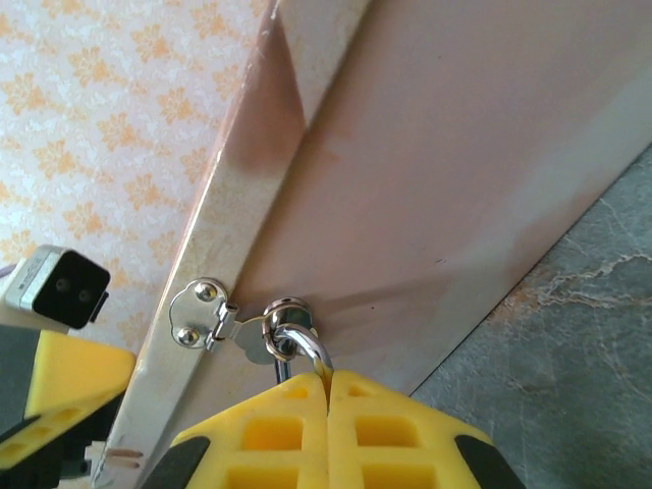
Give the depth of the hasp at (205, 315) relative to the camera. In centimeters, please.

Looks like 9.7 centimeters.

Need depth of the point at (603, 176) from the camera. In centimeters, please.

Its depth is about 9.2 centimeters.

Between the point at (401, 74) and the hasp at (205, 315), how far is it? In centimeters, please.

Approximately 7.0 centimeters.

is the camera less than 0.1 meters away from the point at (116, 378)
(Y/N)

N

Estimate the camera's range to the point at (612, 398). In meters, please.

The point at (612, 398) sits about 0.079 meters away.

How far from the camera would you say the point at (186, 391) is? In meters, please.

Looks like 0.118 meters.

